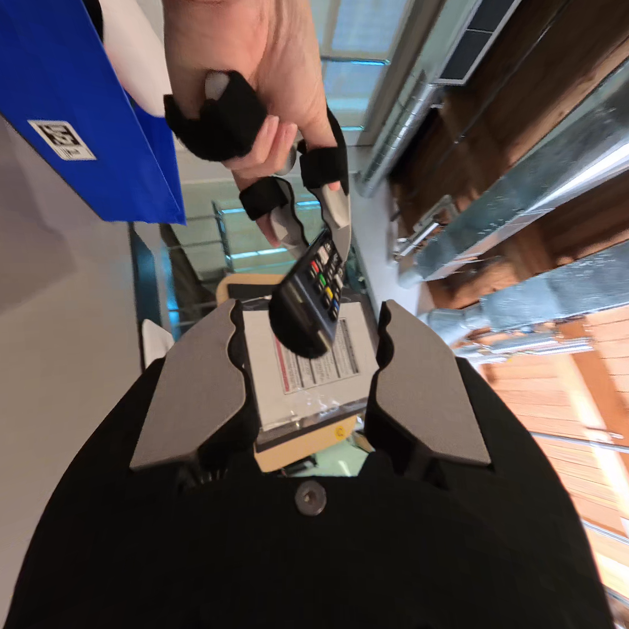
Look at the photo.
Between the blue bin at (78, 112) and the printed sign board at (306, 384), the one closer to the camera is the blue bin.
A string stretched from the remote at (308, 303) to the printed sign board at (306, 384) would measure 38.4 cm.
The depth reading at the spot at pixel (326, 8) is 222.5 cm.
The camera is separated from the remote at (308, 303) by 13.1 cm.
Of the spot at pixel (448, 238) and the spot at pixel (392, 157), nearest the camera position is the spot at pixel (448, 238).
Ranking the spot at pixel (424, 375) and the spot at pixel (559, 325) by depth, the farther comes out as the spot at pixel (559, 325).
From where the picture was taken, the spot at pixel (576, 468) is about 236.7 cm away.
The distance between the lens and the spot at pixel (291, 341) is 12.7 cm.
